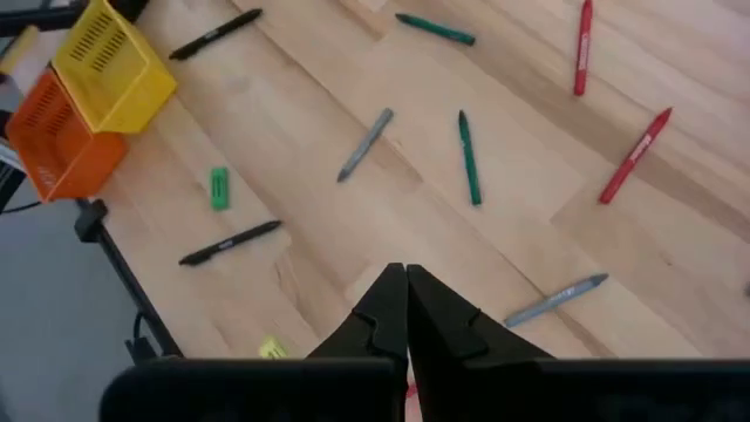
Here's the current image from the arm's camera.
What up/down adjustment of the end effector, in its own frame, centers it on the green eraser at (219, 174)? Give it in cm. 5.7 centimetres down
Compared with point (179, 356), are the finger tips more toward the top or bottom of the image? top
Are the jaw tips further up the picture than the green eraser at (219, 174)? no
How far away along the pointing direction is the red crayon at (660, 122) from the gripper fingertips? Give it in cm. 20.6 centimetres
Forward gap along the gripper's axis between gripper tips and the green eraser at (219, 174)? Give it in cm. 33.8 centimetres
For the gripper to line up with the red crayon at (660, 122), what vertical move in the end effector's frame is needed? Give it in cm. 1.9 centimetres up
